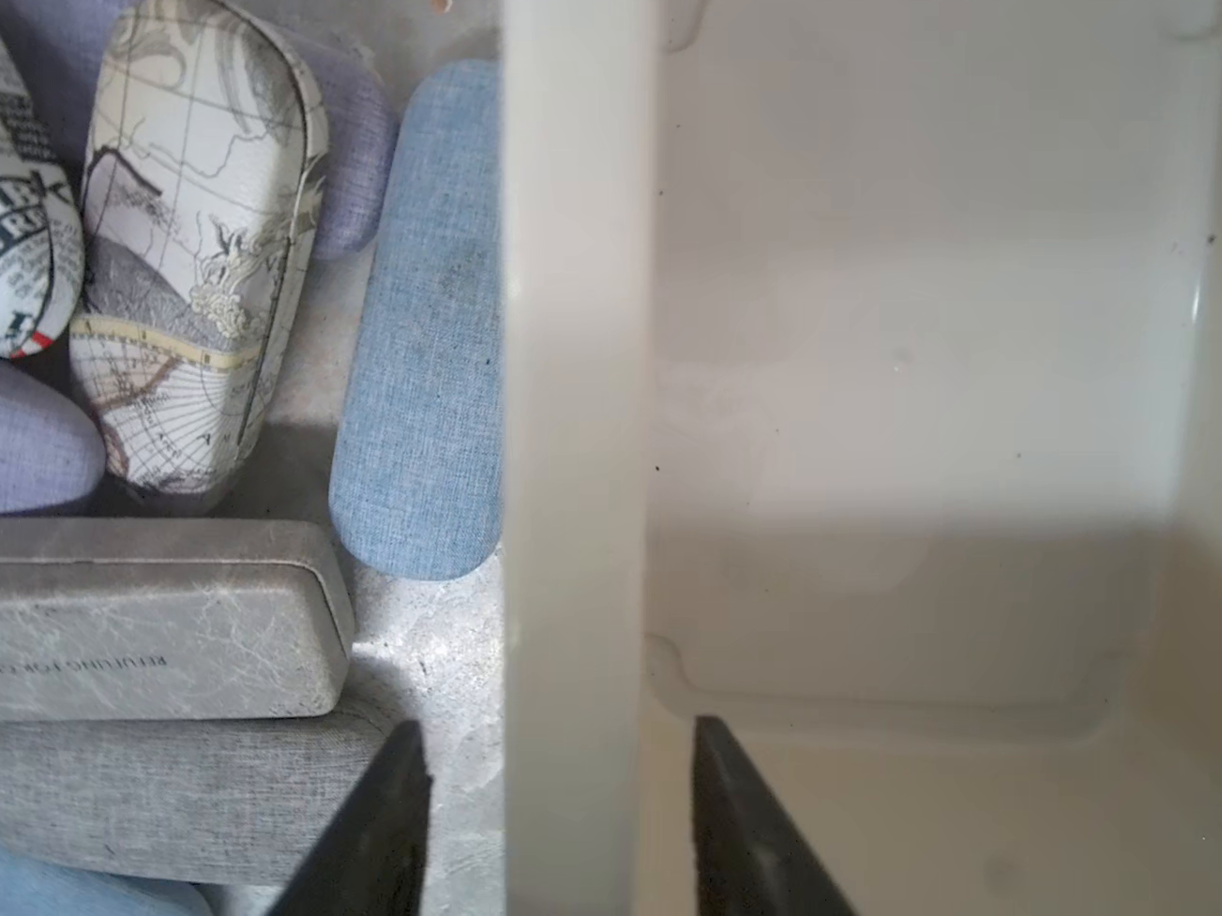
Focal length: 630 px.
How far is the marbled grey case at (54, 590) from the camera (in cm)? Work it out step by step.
True size ≈ 6.8 cm
Opposite edges: (54, 720), (55, 518)
Apparent size = sqrt((55 - 54)^2 + (720 - 518)^2) = 202 px
Distance = focal length * true size / apparent size = 630 * 6.8 / 202 = 21.2 cm
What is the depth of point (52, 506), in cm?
21.4
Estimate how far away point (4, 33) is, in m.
0.199
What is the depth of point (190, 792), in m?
0.222
